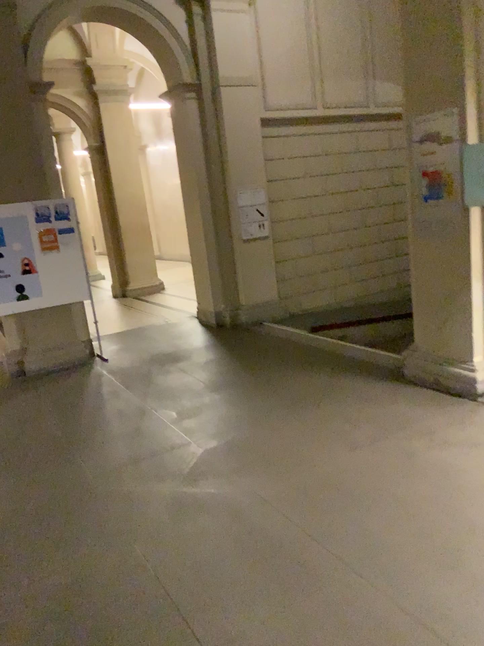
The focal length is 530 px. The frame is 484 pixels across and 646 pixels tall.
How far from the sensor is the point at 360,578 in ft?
7.46

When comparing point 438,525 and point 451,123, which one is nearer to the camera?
point 438,525

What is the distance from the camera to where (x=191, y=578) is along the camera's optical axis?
2404mm

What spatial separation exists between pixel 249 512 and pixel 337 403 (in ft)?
5.17

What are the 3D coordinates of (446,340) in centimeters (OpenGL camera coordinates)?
(161, -19, -420)

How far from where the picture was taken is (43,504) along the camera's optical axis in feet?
10.6

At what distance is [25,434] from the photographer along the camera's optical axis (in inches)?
172

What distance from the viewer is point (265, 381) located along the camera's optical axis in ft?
16.1

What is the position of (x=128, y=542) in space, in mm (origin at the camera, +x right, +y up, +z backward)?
(-575, -1159, -2736)

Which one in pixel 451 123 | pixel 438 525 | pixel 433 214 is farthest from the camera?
pixel 433 214

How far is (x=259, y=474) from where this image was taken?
3.27 meters

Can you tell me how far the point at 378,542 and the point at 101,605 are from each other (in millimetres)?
1272

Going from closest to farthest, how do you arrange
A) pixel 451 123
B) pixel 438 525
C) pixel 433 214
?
pixel 438 525
pixel 451 123
pixel 433 214

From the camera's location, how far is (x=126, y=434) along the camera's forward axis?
13.5 ft

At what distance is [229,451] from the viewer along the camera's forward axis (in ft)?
11.9

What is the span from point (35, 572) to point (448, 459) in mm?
2343

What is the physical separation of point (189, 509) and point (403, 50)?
11.7 ft

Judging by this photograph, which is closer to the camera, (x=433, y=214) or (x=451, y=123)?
(x=451, y=123)

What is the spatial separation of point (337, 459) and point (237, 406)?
1.26 meters

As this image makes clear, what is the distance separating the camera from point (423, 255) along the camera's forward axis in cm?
425

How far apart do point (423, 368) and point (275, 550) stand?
2.42m

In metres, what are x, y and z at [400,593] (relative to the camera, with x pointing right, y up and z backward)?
(0.65, -1.12, -2.17)
